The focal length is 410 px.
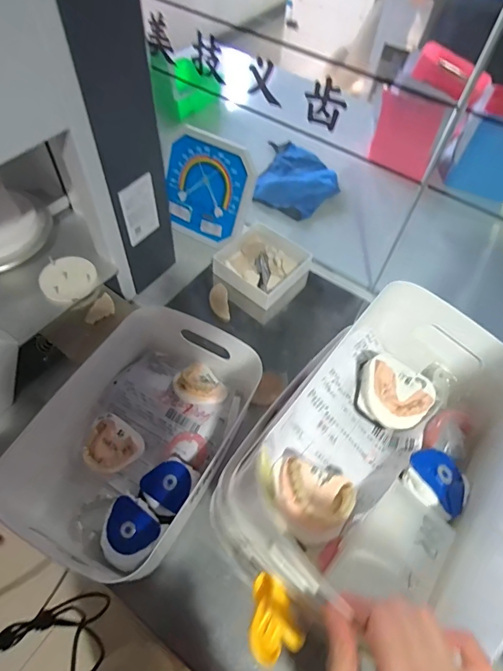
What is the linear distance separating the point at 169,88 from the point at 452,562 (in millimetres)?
1068

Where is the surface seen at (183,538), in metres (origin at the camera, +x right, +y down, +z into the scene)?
(-0.087, 0.258, 0.532)

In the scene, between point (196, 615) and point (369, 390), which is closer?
point (369, 390)

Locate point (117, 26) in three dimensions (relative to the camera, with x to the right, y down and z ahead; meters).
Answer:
(-0.141, -0.325, 0.419)

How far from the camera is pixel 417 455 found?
425mm

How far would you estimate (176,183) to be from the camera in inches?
30.75

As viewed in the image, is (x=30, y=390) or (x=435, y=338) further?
(x=30, y=390)

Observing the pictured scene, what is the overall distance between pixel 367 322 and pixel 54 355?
1.537 ft

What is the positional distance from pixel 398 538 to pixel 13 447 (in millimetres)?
407

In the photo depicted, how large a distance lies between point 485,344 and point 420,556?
0.231 metres

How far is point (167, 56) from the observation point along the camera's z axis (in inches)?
27.28

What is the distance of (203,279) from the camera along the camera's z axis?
2.474 ft

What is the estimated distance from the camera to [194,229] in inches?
30.74

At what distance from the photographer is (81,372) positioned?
1.690 feet

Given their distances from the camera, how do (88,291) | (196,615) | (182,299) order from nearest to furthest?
1. (196,615)
2. (88,291)
3. (182,299)

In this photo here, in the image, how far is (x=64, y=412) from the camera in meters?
0.516

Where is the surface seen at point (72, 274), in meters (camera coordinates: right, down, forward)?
(-0.266, -0.092, 0.601)

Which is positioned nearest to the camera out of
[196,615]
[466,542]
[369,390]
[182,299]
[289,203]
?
[466,542]

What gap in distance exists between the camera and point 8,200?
567 mm

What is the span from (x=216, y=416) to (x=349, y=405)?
0.624 ft

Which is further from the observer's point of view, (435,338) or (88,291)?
(88,291)

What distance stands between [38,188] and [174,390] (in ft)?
1.809

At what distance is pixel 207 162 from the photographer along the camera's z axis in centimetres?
73.9
